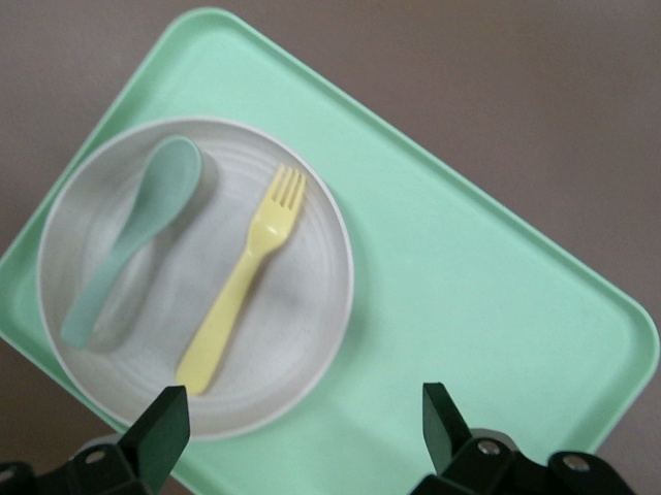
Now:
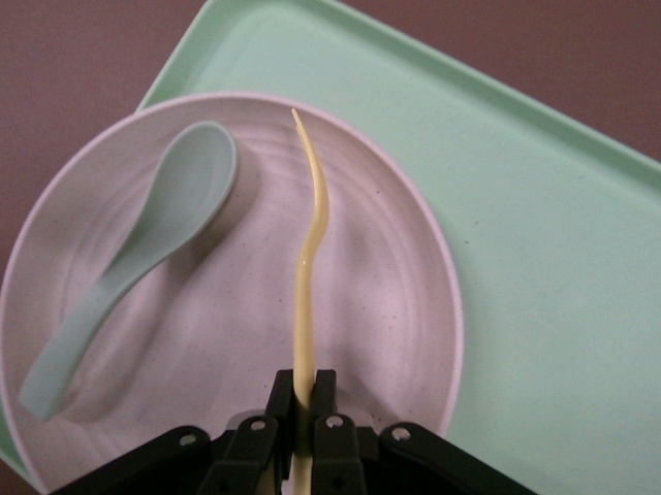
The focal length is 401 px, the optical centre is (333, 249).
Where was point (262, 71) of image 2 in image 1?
[212, 81]
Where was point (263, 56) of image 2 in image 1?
[213, 69]
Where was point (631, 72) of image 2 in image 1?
[463, 111]
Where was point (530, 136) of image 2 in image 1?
[393, 148]
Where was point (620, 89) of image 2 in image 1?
[454, 121]
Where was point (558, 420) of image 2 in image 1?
[389, 335]
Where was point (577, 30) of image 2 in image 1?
[433, 77]
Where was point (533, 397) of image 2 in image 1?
[375, 321]
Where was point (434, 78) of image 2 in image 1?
[333, 100]
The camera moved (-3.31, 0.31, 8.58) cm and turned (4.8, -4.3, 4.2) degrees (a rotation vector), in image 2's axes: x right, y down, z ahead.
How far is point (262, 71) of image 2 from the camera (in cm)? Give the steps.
Match in image 1: (212, 81)
Lens distortion: small
Without the rotation = (212, 81) rotated by (-4.8, 4.3, -4.2) degrees = (237, 130)
Shift in y = 130 - 71 = 59 px
Pixels from centre = 130 - 249 = -119 px
Depth = (focal length · move down - pixels from centre · move ahead) / shift = (401 · 0.31 - (-119) · 8.58) / 59 = (124.31 - (-1021.02)) / 59 = 1145.33 / 59 = 19.4 cm
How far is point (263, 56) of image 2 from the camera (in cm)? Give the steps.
Match in image 1: (213, 69)
Lens distortion: small
Without the rotation = (213, 69) rotated by (-4.8, 4.3, -4.2) degrees = (237, 119)
Shift in y = 119 - 56 = 63 px
Pixels from centre = 119 - 249 = -130 px
Depth = (focal length · move down - pixels from centre · move ahead) / shift = (401 · 0.31 - (-130) · 8.58) / 63 = (124.31 - (-1115.4)) / 63 = 1239.71 / 63 = 19.7 cm
